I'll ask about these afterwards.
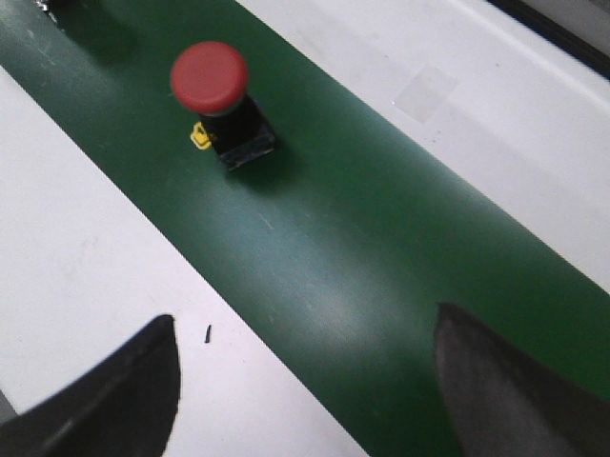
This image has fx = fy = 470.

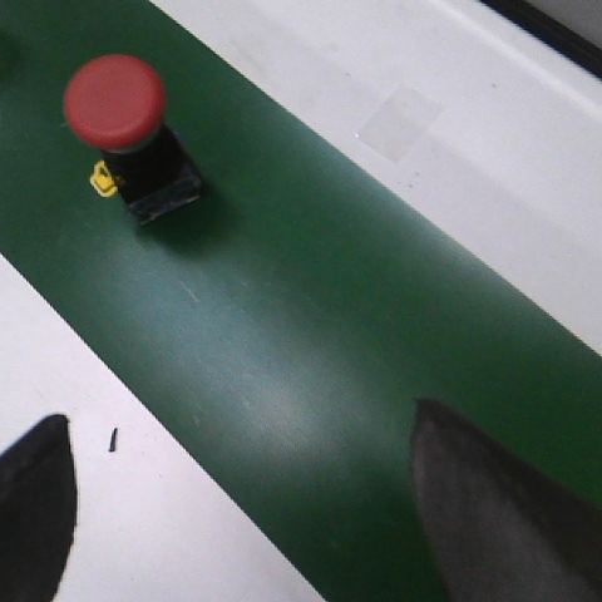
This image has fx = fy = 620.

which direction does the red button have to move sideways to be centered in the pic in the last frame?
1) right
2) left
1
